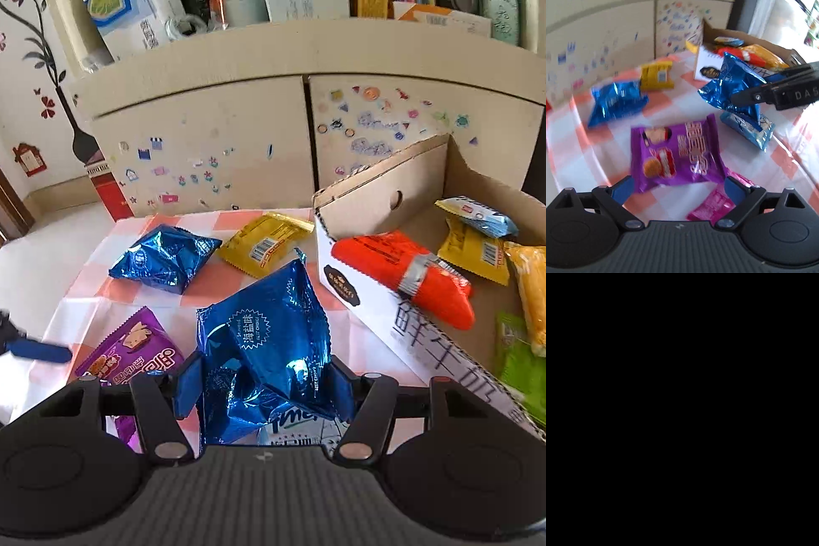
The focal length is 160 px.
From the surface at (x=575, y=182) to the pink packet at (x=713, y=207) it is 7.1 inches.
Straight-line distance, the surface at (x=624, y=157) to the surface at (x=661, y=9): 12.0 inches.
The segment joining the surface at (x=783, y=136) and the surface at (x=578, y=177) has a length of 13.2 inches.
